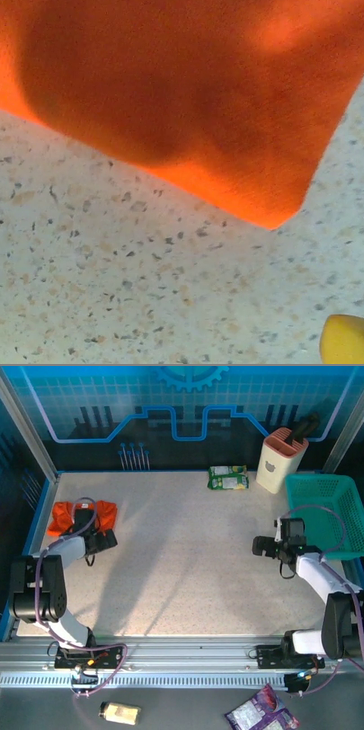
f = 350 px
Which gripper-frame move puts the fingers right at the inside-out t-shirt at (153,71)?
The end effector reaches the inside-out t-shirt at (153,71) with its fingertips after moving 0 cm to the right, 6 cm up and 5 cm forward.
